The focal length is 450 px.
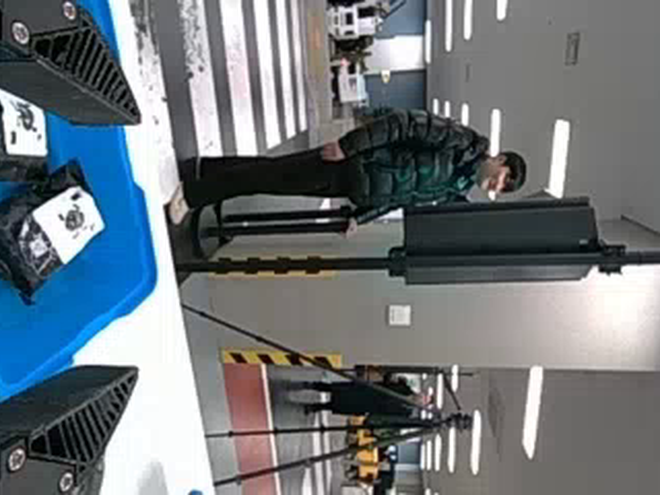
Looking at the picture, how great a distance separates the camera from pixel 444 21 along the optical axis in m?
7.834

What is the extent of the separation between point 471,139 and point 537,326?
1146mm

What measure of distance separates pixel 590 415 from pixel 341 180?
9.509 ft

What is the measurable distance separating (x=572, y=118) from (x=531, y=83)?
1185 millimetres

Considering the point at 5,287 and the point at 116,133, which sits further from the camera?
the point at 116,133

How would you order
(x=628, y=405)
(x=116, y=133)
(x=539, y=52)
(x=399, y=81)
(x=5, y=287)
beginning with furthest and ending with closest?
(x=399, y=81) > (x=539, y=52) > (x=628, y=405) > (x=116, y=133) > (x=5, y=287)

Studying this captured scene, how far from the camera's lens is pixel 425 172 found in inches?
91.20

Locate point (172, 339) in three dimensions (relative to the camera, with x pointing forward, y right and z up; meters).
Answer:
(0.693, -0.251, -0.146)

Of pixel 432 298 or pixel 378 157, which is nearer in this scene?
pixel 378 157

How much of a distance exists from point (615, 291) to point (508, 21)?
15.169 ft

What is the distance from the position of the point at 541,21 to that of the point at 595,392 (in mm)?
3625

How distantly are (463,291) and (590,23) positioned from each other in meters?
2.647

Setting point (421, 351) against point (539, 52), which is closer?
point (421, 351)

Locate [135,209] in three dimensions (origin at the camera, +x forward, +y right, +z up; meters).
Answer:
(0.469, -0.212, 0.041)

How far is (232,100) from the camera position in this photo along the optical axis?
10.627ft

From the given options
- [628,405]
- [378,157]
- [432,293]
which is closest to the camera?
[378,157]

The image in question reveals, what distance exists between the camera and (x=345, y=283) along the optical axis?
2.681 meters

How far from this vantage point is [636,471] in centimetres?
302.3

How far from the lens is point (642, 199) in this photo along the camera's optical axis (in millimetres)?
2977

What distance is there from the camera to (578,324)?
102.08 inches

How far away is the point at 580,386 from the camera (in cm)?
382.3

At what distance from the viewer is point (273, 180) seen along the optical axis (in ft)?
7.851

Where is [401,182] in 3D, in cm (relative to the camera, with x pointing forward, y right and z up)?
(234.7, 36.3, 33.8)
